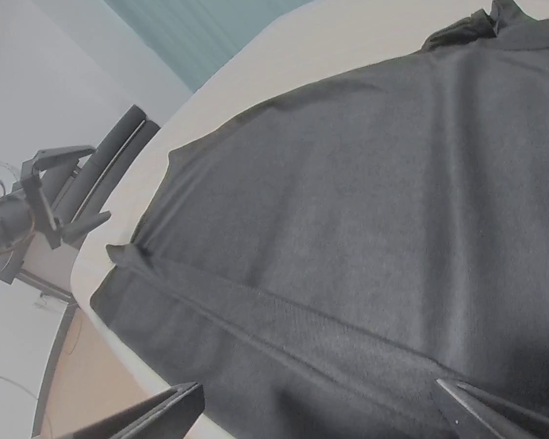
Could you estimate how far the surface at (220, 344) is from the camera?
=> 14.6 centimeters
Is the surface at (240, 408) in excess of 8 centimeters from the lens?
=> yep
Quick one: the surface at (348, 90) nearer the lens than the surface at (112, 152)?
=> yep
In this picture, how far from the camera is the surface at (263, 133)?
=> 27.8 centimeters
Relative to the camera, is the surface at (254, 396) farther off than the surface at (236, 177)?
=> nope
